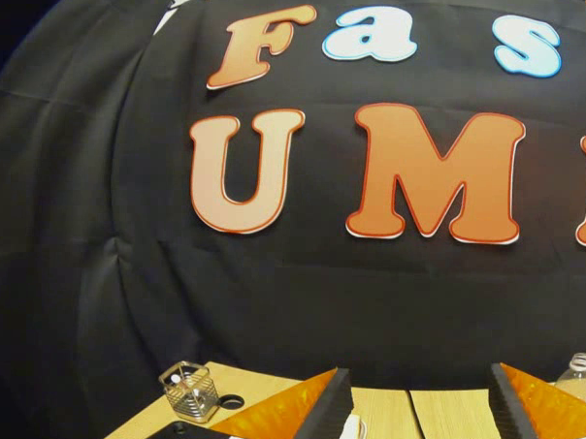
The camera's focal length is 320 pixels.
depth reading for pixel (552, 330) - 417 millimeters.
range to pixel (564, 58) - 430 millimeters.
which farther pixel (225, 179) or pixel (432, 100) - Pixel (225, 179).
